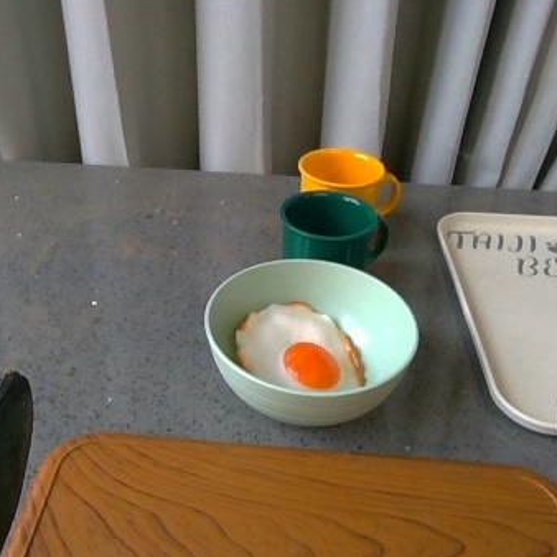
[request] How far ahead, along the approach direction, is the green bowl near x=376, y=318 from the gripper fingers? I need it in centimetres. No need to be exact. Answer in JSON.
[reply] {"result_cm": 28}
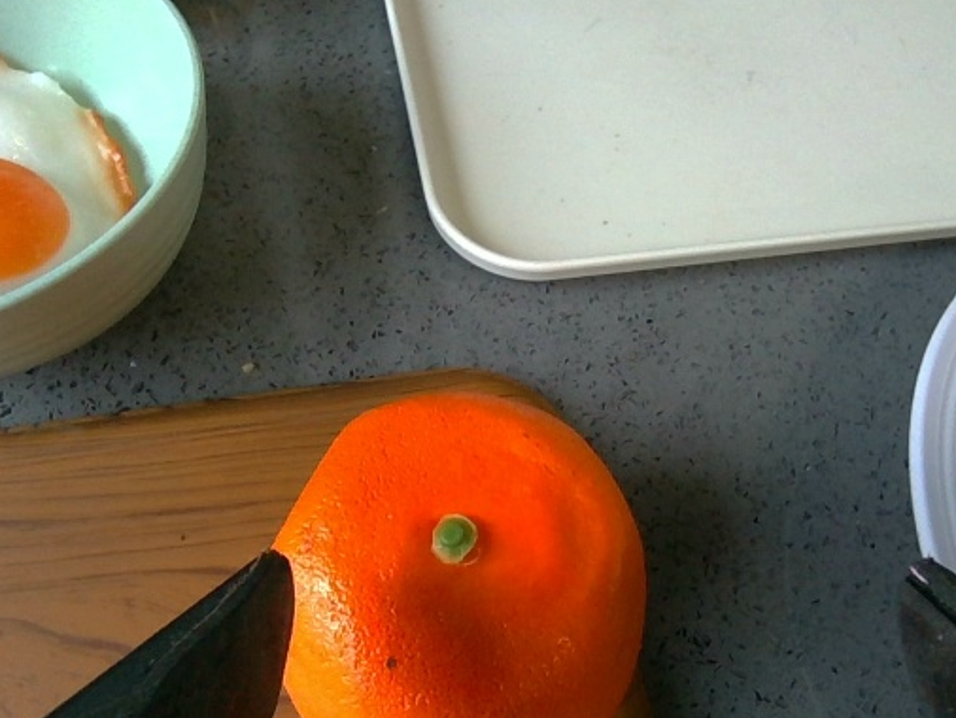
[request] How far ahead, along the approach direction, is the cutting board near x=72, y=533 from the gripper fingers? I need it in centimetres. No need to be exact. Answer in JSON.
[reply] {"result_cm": 6}
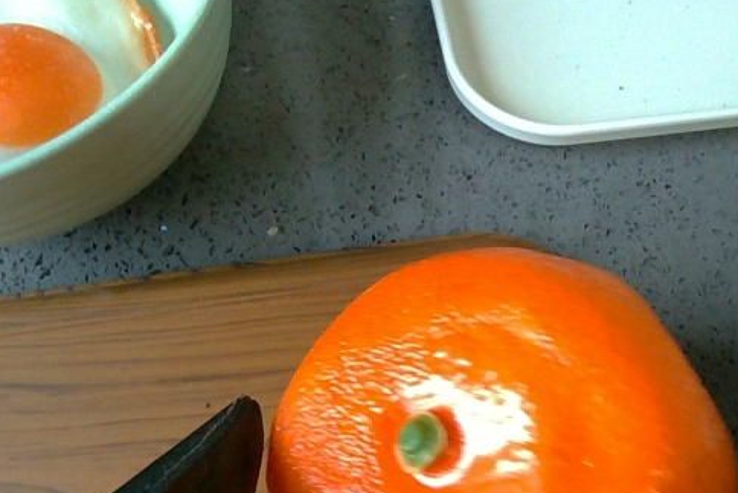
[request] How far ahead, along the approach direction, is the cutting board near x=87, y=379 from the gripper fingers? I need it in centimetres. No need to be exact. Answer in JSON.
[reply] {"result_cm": 3}
